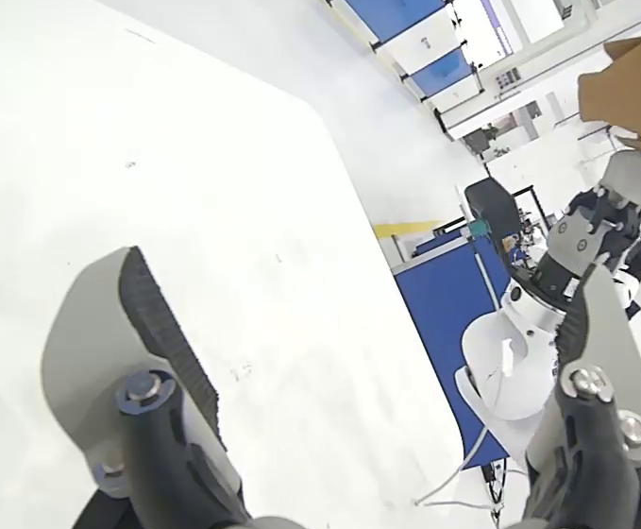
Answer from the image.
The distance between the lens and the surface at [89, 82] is 0.34 metres.
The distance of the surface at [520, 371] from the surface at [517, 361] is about 0.01 metres.
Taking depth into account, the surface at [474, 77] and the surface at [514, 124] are 1.34 metres apart.
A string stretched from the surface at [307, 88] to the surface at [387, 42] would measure 3.16 metres.
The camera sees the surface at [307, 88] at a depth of 2.87 metres.
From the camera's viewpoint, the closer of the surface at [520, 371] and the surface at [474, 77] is the surface at [520, 371].
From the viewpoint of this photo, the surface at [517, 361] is 0.41 metres away.
